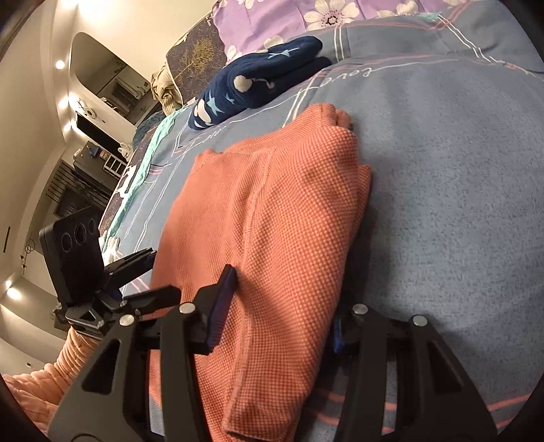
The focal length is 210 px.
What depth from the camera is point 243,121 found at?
29.1 cm

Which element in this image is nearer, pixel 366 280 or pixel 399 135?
pixel 366 280

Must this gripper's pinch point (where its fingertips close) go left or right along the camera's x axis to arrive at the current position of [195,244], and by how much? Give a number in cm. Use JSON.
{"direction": "left", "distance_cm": 6.3}

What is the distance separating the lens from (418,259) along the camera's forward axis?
7.6 centimetres

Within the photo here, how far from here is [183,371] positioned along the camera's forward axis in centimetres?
4.5

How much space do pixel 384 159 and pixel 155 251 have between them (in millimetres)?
243

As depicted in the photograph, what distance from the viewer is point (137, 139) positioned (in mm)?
1142

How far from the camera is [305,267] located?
0.082m

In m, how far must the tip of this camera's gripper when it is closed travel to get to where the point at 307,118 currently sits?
0.111

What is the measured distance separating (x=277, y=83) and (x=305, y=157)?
9.59 inches

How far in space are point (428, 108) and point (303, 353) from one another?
166 mm

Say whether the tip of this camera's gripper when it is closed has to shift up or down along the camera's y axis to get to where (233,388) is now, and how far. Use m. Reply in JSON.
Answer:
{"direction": "down", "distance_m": 0.048}

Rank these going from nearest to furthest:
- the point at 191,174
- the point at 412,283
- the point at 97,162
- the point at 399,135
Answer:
the point at 412,283 < the point at 399,135 < the point at 191,174 < the point at 97,162

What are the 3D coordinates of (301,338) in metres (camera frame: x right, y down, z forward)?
(0.011, 0.049, 0.072)

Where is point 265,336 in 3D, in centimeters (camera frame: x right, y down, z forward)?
(-0.3, 5.5, 8.3)

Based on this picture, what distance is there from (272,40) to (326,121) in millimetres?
893

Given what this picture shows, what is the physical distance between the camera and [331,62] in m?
0.320

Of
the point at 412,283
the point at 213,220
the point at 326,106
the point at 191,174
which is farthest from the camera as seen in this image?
the point at 191,174

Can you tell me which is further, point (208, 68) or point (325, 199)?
point (208, 68)

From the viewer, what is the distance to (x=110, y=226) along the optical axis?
651 mm

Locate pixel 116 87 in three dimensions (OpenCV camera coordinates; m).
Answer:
(-2.971, -2.430, 2.559)

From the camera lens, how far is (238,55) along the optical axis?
807mm

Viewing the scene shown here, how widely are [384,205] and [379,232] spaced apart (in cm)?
1.5

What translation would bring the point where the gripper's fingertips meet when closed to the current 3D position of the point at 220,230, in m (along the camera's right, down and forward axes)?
(-0.039, -0.026, 0.020)

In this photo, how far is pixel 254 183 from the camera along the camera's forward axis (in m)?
0.153

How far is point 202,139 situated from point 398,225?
400mm

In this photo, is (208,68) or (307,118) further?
(208,68)
